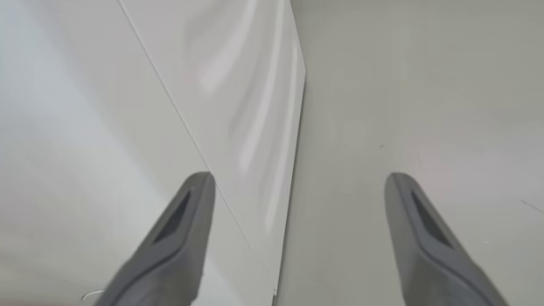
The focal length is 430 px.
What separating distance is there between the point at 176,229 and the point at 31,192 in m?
0.222

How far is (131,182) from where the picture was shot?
248mm

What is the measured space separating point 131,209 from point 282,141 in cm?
30.1

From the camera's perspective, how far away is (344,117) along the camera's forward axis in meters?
0.655

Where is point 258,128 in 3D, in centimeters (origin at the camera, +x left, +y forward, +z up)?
(1.4, 44.3, 2.5)

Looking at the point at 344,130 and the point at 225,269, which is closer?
the point at 225,269

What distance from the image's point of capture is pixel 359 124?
63.7 centimetres

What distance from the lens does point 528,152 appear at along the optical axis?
53.0 centimetres

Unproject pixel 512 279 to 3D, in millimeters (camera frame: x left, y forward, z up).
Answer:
(-248, 431, -131)

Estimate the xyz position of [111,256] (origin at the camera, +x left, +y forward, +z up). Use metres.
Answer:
(0.121, 0.326, -0.078)

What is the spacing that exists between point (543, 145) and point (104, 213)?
52.2 cm

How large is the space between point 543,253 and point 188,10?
1.398ft

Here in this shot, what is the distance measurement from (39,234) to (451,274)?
31.5cm

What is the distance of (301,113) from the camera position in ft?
2.239

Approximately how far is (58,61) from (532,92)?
620 millimetres

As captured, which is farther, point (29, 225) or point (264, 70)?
point (264, 70)

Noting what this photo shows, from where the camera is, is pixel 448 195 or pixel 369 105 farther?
pixel 369 105

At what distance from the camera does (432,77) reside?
0.669 m

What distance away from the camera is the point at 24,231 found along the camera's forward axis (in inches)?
12.33

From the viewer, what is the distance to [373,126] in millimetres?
629

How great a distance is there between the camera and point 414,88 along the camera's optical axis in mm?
663

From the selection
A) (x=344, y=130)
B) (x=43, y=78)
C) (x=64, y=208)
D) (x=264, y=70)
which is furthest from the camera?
(x=344, y=130)

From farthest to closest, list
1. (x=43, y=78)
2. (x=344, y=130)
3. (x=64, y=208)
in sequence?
(x=344, y=130) → (x=64, y=208) → (x=43, y=78)
